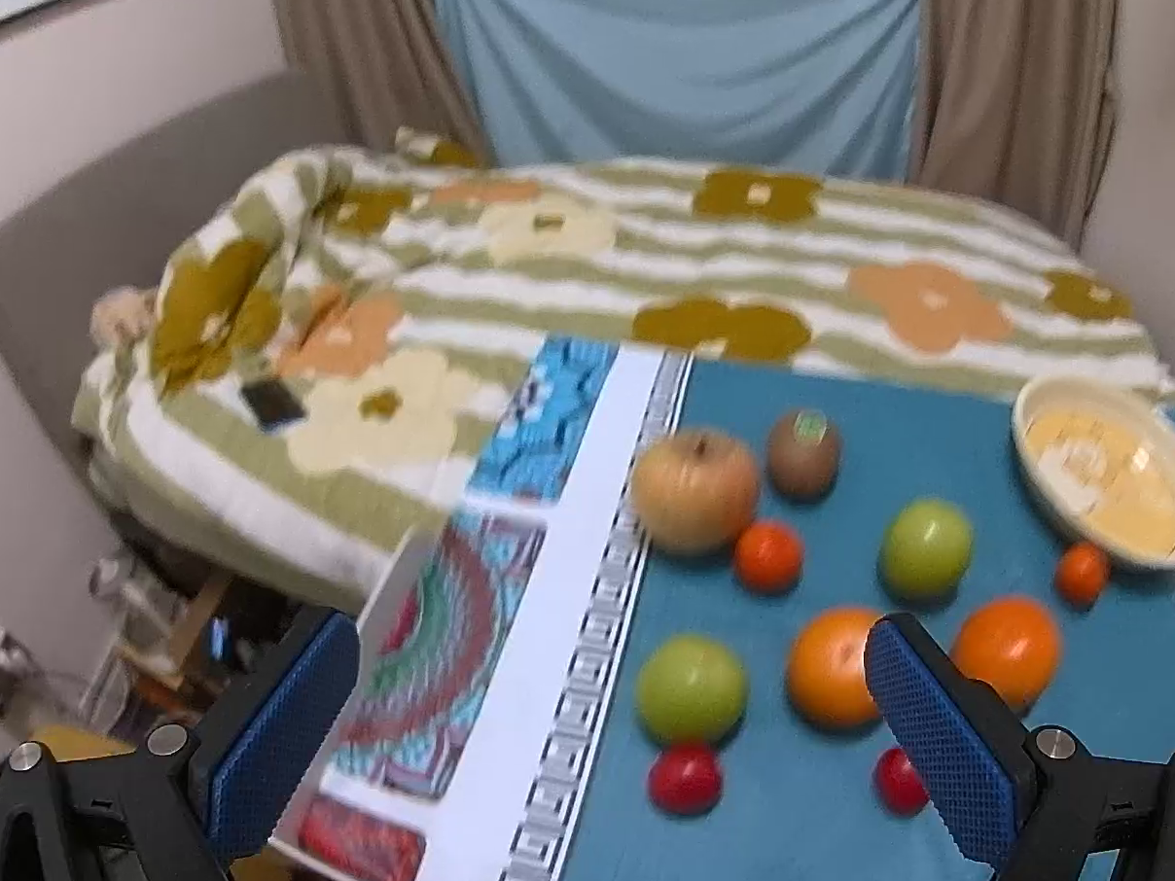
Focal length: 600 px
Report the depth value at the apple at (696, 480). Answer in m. 0.315
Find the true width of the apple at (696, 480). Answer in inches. 2.8
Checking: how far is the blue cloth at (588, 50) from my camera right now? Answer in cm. 138.0
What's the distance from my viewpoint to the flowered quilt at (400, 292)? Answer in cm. 99.8
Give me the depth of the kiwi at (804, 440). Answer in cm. 36.5
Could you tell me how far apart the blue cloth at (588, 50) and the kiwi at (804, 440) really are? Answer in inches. 58.4
